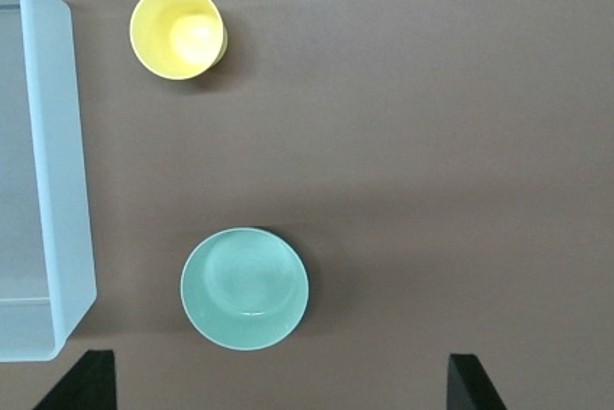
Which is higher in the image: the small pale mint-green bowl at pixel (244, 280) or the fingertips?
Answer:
the small pale mint-green bowl at pixel (244, 280)
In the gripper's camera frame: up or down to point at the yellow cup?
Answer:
up
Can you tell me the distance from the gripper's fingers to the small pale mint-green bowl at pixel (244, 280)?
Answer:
about 16.4 in
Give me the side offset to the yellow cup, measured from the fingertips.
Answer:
left by 4.8 in
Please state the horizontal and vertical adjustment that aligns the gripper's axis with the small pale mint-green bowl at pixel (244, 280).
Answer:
left by 2.7 in, then down by 4.2 in
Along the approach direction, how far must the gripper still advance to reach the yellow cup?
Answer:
about 14.7 in
